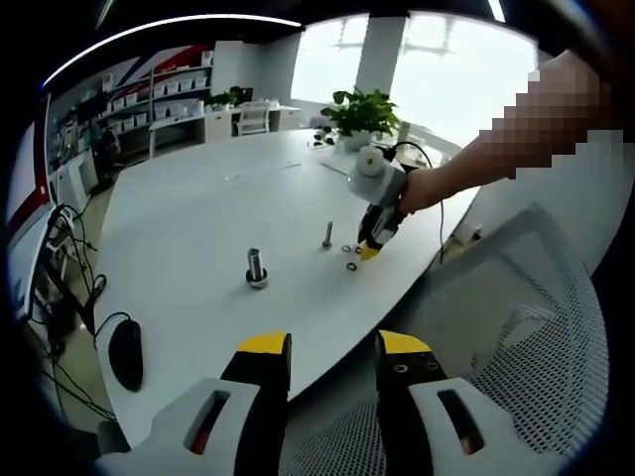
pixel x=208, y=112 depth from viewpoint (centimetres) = 258.3
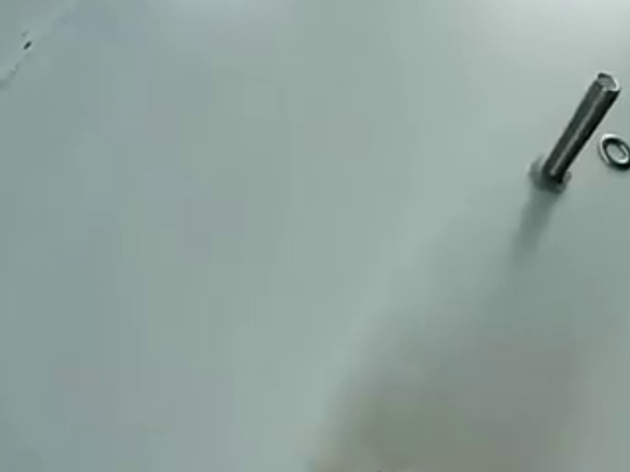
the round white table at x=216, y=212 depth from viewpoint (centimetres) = 17.7
